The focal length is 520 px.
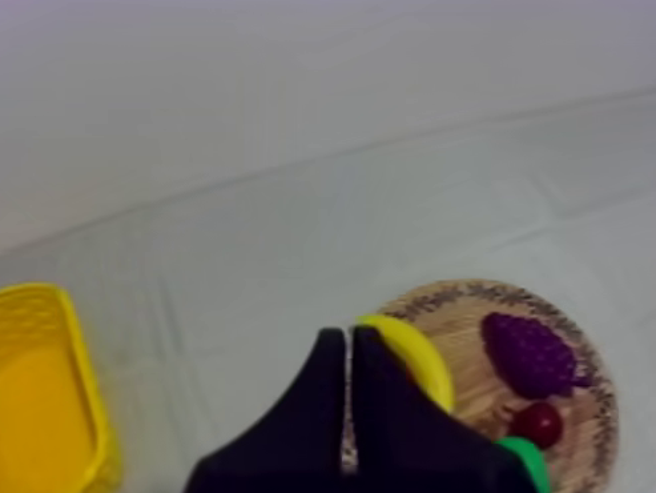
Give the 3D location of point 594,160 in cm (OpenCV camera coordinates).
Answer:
(44.2, -14.4, 76.8)

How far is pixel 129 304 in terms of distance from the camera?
592mm

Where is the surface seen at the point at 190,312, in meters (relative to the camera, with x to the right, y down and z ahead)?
(-0.161, 0.077, 0.590)

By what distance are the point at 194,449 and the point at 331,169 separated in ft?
1.39

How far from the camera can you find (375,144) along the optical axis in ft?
2.51

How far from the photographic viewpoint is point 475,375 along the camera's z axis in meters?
0.55

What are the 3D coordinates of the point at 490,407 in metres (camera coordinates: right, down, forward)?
(0.177, 0.176, 0.525)

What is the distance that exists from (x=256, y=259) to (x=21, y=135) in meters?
0.33

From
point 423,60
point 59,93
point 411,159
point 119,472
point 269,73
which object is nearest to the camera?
point 119,472

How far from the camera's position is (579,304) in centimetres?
60.0

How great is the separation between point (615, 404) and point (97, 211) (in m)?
0.70

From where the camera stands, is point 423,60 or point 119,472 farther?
point 423,60

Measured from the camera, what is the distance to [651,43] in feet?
2.62

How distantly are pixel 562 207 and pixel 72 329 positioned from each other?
2.150 ft

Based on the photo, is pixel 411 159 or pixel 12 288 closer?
pixel 12 288

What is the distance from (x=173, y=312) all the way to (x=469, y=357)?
0.35m

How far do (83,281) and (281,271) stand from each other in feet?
0.85

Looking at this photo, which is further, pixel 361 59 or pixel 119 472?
pixel 361 59

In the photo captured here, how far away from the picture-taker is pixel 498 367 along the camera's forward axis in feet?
1.76

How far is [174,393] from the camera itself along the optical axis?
530 mm

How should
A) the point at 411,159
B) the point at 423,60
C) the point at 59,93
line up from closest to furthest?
the point at 59,93 < the point at 423,60 < the point at 411,159

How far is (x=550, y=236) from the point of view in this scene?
66.7 cm

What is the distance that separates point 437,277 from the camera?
62.6 centimetres
